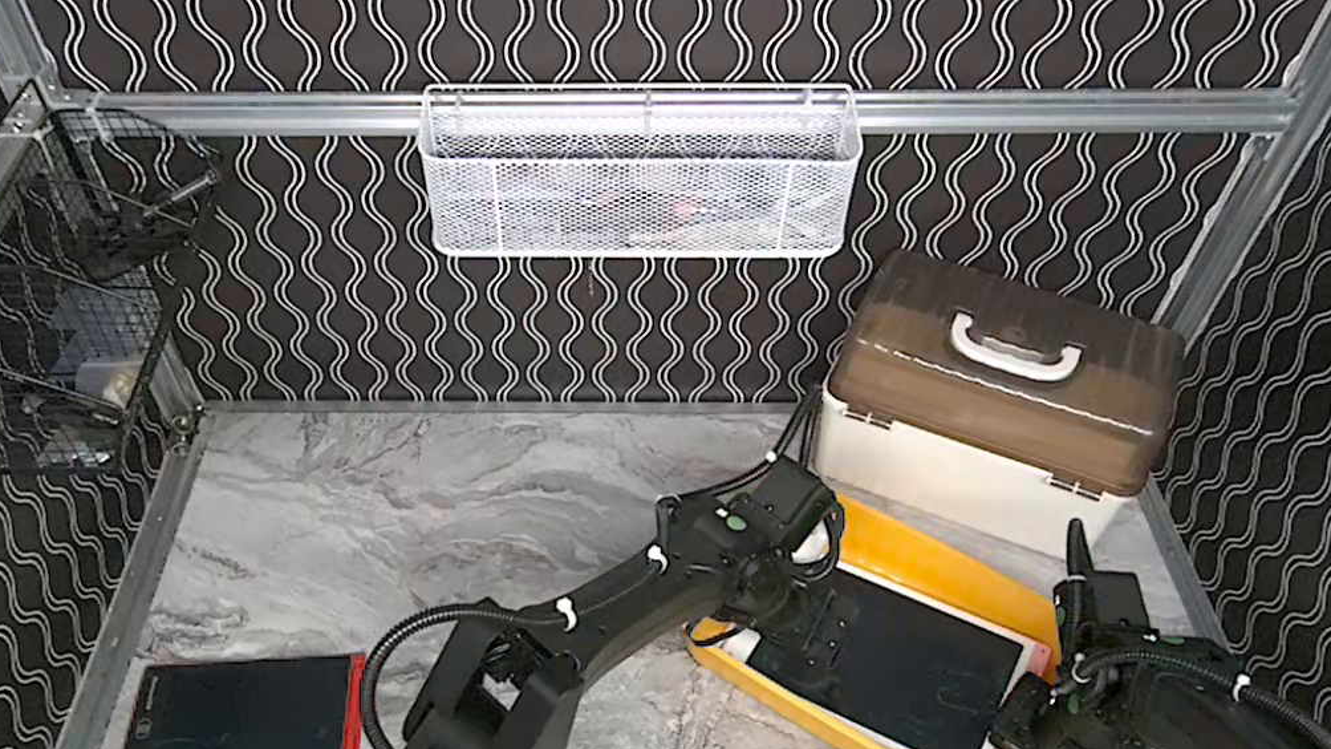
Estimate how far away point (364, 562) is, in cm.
108.7
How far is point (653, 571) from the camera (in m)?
0.701
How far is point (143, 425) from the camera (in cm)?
118.7
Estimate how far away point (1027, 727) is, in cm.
82.3
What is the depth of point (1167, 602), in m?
1.063
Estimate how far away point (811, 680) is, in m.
0.966
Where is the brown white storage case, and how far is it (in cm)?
(1001, 408), 99.2 cm
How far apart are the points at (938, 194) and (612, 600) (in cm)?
64.9
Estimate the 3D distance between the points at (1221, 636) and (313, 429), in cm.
106.3
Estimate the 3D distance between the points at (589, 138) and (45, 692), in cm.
77.7
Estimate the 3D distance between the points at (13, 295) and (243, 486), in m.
0.315
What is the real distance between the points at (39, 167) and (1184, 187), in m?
1.129
